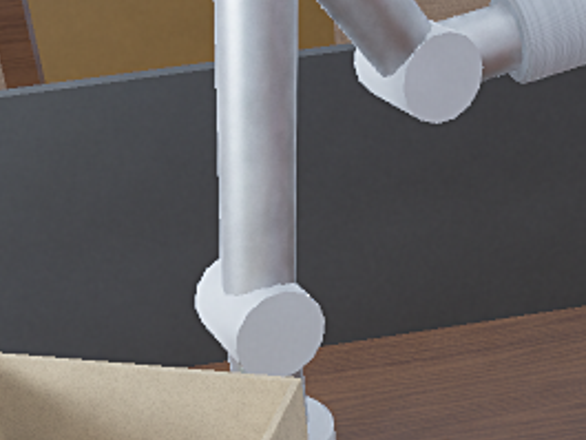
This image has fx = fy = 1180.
Question: what's the real distance the spot at pixel 330,286 to the spot at pixel 76,306
Use centimeters.
Answer: ~26.1 cm

Question: Tell me the distance from the camera to the spot at pixel 558,65. Use centimeters.
Answer: Its depth is about 84.0 cm.

Question: Is the spot at pixel 434,385 located more distant from the camera compared to the spot at pixel 76,306? (yes/no)
Answer: No.

Question: Estimate how far from the lens the spot at pixel 162,354 is. Use centimeters.
Answer: Close to 123.7 cm.

Question: Is the spot at pixel 224,189 out past 35 cm from the camera? (yes/no)
Answer: Yes.

Question: Measure the straight-line distance from the spot at pixel 162,354 to the spot at pixel 558,65. Use centimeters.
Answer: Estimated: 57.1 cm.

Question: In terms of distance from the camera, by what margin does the spot at pixel 330,286 exceed the spot at pixel 270,286? Use centimeters.
Answer: Roughly 46.6 cm farther from the camera.

Question: For the log: distance between the spot at pixel 224,189 and the spot at pixel 434,385? Use centimeters.
Answer: approx 27.4 cm

